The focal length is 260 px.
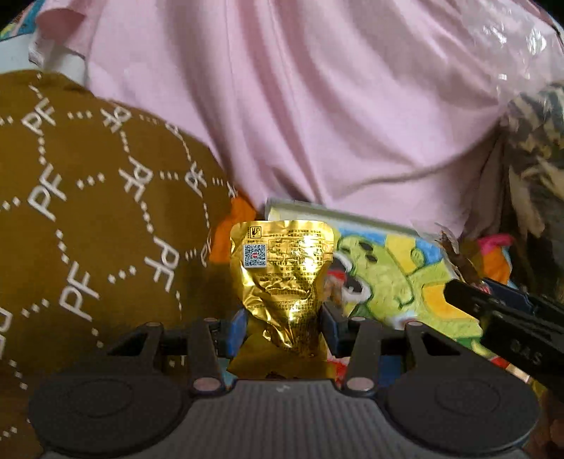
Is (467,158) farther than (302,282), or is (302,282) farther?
(467,158)

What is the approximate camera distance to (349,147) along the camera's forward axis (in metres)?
0.346

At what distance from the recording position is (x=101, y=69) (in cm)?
20.5

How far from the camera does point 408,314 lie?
0.973ft

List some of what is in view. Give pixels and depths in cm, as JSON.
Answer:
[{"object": "pink cloth", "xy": [317, 106], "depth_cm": 31.8}, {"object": "crinkled gold foil pouch", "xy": [282, 268], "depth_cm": 14.5}]

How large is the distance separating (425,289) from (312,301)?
11.28 inches

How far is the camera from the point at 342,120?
0.327 m

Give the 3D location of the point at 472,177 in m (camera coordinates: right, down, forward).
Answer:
(0.407, -0.147, 0.442)

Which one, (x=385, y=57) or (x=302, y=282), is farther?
(x=385, y=57)

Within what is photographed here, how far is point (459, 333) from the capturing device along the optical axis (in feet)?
0.955

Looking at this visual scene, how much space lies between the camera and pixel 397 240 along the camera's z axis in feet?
1.328

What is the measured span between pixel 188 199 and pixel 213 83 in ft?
0.479

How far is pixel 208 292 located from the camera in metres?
0.234

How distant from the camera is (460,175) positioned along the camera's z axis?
1.411 feet

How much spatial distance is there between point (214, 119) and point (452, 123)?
0.412 metres

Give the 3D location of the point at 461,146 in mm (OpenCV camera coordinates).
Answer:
(330, -184, 378)

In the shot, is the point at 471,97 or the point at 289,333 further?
the point at 471,97

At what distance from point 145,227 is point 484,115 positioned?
0.597 m
